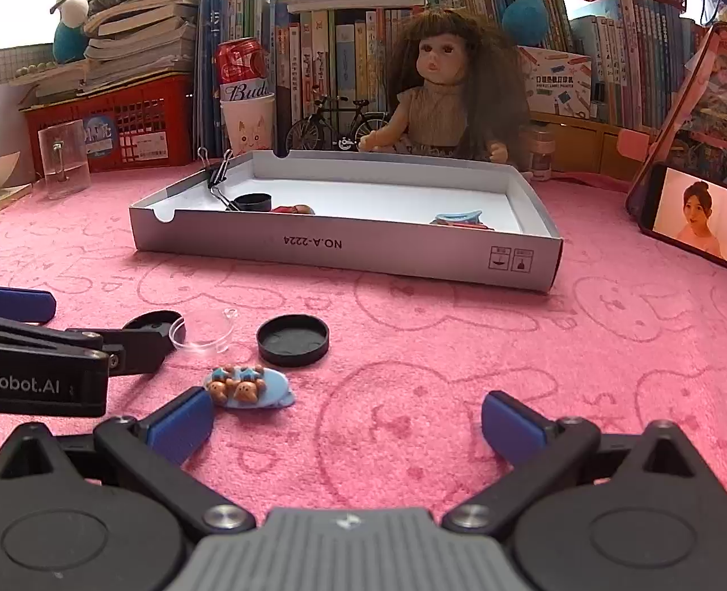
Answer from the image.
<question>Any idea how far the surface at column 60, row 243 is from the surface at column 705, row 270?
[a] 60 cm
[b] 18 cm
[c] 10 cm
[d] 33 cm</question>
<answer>a</answer>
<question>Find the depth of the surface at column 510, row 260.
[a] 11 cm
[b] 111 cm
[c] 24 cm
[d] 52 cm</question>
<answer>c</answer>
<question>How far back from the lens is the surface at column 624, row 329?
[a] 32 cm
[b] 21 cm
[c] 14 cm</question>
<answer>b</answer>
